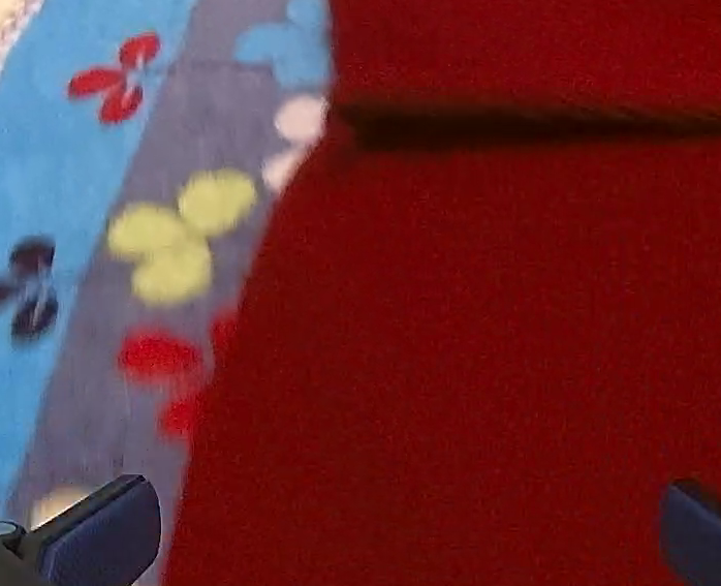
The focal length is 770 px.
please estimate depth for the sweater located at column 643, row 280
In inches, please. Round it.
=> Around 11 inches
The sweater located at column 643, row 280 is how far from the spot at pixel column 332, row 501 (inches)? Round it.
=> Around 6 inches
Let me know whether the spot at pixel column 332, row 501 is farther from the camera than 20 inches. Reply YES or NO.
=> NO
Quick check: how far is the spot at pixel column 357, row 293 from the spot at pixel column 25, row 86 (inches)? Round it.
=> Around 10 inches
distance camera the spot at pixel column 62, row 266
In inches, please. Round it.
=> Around 13 inches
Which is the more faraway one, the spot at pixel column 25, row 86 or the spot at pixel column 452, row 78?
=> The spot at pixel column 25, row 86
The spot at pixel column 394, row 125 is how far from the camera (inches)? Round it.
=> Around 13 inches
